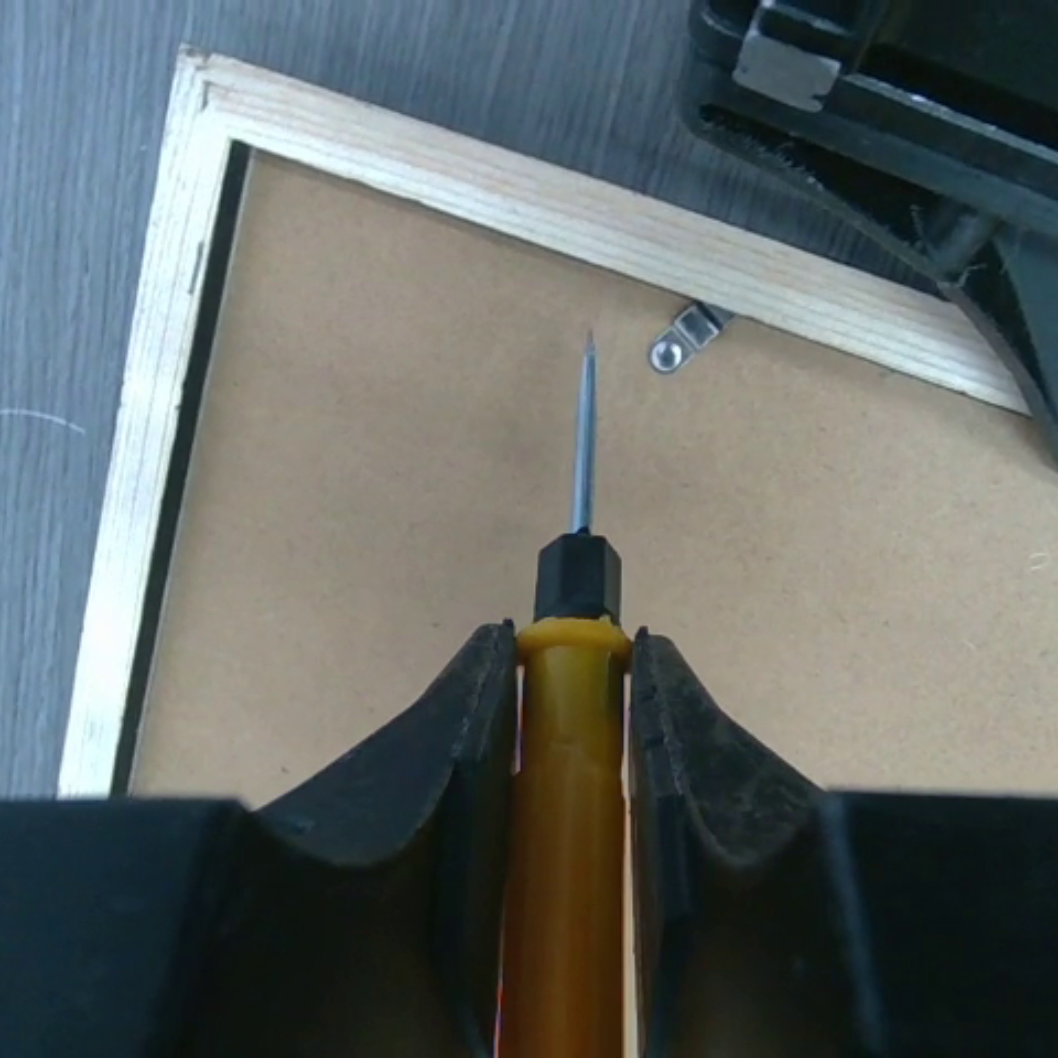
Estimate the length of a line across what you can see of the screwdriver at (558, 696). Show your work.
Real size ≈ 1.4 cm
Endpoints: (522, 696), (622, 697)
Size in the image = √((622 - 522)² + (697 - 696)²) = 100 px
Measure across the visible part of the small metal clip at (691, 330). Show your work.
Real size ≈ 1.7 cm
Endpoints: (655, 368), (715, 307)
Size in the image = √((715 - 655)² + (368 - 307)²) = 86 px
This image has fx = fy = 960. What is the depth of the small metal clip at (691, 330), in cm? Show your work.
Distance = focal length × real size / size in the image = 960 × 1.7 / 86 = 19.0 cm
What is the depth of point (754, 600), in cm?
20.6
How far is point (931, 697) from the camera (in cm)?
20.3
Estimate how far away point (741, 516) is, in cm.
20.2
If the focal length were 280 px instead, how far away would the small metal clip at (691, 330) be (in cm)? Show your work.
Distance = focal length × real size / size in the image = 280 × 1.7 / 86 = 5.5 cm
